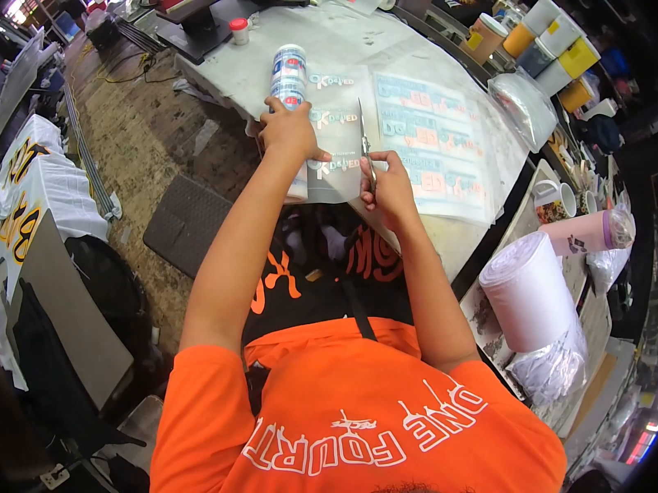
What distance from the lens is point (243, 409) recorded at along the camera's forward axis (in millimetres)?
209

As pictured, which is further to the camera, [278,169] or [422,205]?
[422,205]

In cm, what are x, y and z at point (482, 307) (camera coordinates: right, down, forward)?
(31.1, 12.3, 43.8)

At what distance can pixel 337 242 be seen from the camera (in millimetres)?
1079

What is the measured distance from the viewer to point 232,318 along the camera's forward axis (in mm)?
268

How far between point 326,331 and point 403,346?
0.525 feet

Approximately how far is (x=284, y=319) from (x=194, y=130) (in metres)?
1.244

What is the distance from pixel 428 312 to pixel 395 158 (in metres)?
0.238

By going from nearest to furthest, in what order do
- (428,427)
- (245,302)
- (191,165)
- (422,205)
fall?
(428,427) < (245,302) < (422,205) < (191,165)

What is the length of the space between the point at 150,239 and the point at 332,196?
0.649m

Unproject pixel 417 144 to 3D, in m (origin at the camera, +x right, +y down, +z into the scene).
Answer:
(0.178, -0.200, 0.455)

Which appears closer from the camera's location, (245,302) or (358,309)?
(245,302)

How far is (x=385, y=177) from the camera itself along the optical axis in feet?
1.108

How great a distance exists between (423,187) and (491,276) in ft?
0.676

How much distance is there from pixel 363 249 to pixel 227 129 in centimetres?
109.3

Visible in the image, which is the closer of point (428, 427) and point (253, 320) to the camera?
point (428, 427)

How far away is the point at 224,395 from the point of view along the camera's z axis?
20.3cm

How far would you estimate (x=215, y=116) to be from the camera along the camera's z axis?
3.933 feet

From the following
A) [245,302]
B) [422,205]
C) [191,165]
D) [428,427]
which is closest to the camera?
[428,427]

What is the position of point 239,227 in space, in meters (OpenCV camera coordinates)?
(-0.100, -0.021, 0.274)

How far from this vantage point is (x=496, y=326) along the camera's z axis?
44.0 cm

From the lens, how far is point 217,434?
169 millimetres

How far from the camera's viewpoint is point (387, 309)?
532 millimetres
